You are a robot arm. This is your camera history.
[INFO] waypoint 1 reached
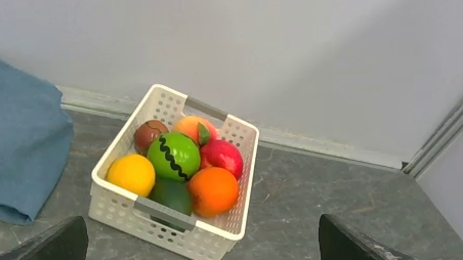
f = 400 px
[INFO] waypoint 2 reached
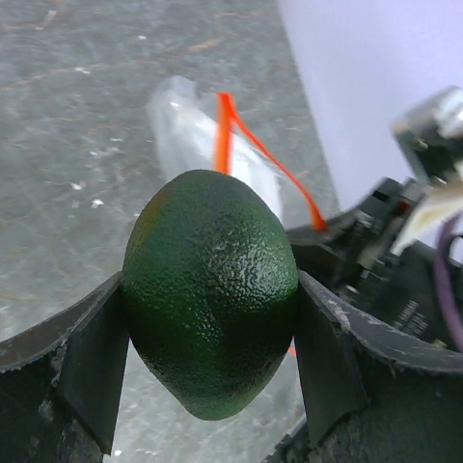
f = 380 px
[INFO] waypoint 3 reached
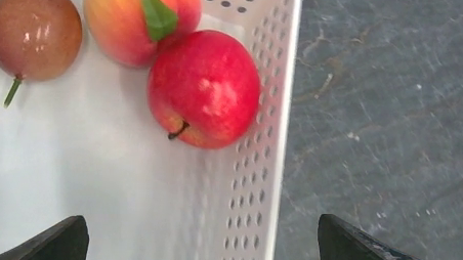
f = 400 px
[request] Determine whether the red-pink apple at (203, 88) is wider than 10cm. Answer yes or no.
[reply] no
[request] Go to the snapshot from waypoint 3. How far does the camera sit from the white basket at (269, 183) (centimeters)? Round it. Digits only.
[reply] 25
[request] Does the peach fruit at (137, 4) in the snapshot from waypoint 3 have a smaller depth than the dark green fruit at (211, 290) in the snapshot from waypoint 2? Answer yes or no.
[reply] no
